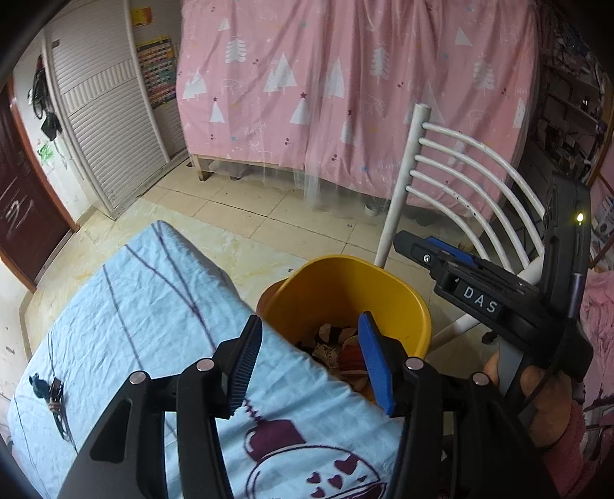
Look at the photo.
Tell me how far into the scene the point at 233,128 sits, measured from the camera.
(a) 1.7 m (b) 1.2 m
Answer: b
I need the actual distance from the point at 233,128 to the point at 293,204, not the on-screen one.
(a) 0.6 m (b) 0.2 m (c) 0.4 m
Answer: a
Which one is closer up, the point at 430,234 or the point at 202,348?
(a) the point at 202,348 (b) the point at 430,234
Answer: a
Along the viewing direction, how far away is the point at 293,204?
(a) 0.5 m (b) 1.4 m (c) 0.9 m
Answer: b
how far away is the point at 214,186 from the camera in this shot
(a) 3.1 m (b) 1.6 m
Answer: b
